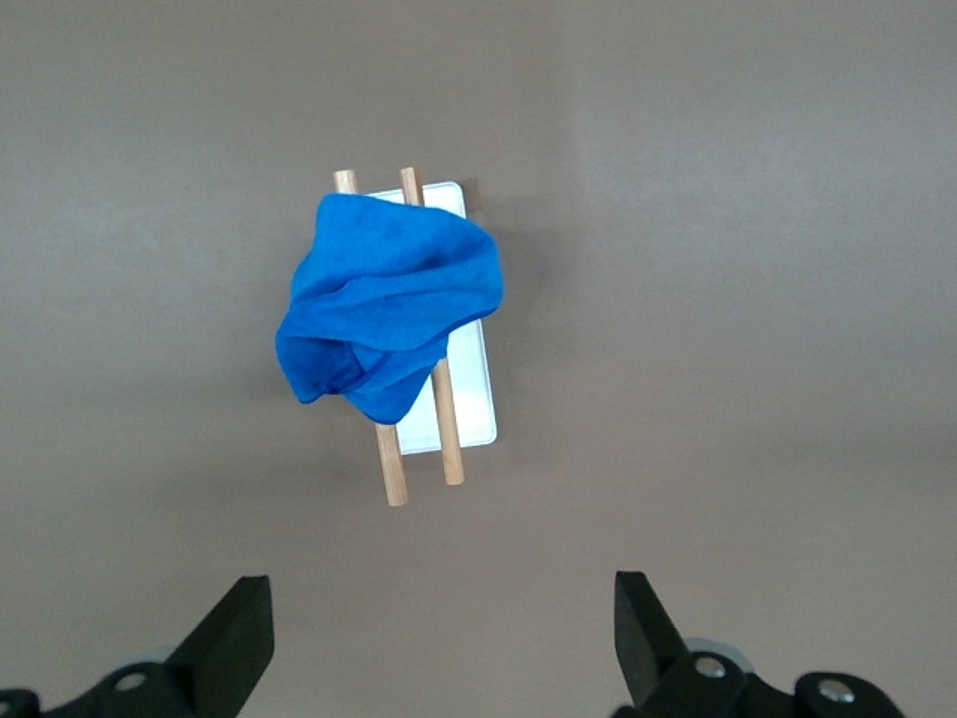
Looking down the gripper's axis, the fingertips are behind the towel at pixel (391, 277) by 21.2cm.
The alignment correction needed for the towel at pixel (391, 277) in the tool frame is 4.8cm to the left and 10.0cm up.
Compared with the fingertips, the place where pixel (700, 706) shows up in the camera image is lower.
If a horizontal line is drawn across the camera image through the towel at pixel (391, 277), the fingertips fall below it.
